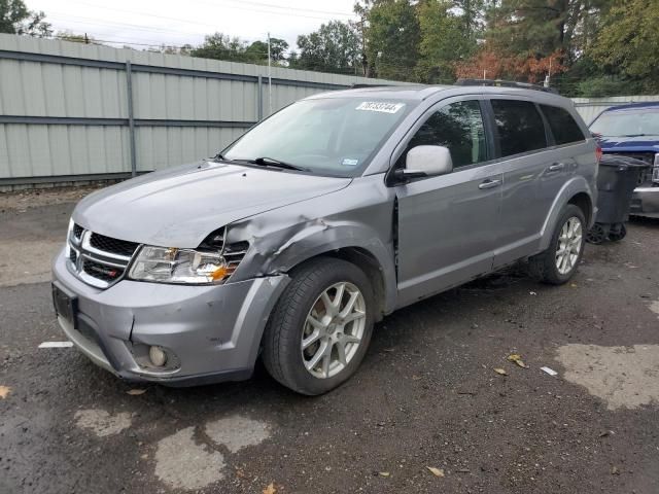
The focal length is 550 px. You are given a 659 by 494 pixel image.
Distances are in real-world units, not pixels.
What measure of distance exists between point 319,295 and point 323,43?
8051 centimetres

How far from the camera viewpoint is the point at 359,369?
3.54 meters

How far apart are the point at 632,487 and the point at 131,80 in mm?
9541

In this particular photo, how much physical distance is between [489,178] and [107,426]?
10.0 ft

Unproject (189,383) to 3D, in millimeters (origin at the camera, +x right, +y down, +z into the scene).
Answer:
(-699, 684, 2756)

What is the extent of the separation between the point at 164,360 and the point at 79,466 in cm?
61

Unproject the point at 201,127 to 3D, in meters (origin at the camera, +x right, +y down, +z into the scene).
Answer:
(-2.54, -2.38, 10.90)

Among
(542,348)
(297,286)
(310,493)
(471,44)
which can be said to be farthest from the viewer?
(471,44)

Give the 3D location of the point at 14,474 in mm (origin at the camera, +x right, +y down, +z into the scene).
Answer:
(-1438, 1043, 2514)

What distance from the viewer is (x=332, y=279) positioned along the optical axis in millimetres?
3055

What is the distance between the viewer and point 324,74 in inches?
501

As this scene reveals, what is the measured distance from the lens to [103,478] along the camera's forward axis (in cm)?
250

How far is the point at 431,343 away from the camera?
399 centimetres

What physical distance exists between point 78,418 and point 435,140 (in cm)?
279

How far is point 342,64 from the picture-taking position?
7425cm

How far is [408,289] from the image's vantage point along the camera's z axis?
3.65 m

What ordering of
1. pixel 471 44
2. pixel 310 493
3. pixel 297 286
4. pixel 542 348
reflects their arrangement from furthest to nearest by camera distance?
pixel 471 44 > pixel 542 348 > pixel 297 286 > pixel 310 493

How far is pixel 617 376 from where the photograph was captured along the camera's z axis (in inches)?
143

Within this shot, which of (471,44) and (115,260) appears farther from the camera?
(471,44)

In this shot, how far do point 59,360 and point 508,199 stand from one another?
346 centimetres

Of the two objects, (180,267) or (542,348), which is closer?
(180,267)

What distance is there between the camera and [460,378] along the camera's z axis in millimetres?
3510

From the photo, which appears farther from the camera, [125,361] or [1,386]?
[1,386]
